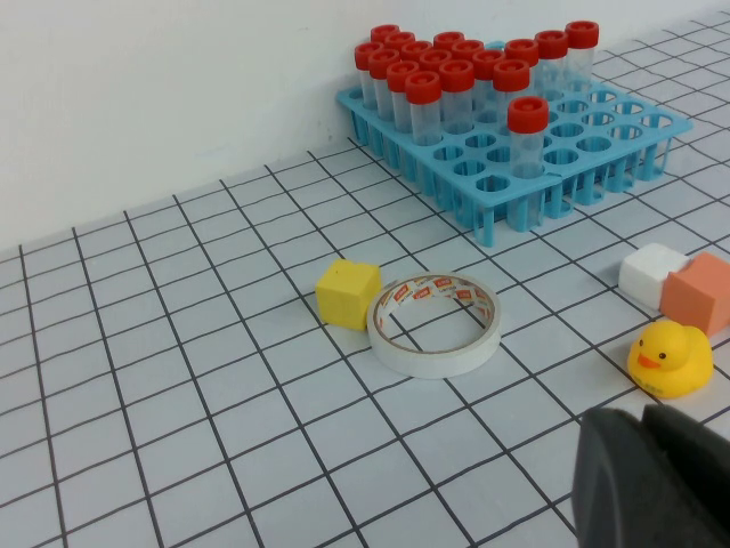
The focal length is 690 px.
Before I do anything, I need to know how wide the tape roll is.
8.8 cm or so.
how wide is the yellow cube, more than 2 cm?
yes
the duck vs the yellow cube, which is further away
The yellow cube.
Compute the norm of the vector from the yellow cube seen at x=348, y=285 to the tape roll seen at x=441, y=364.
Estimated: 8.7 cm.
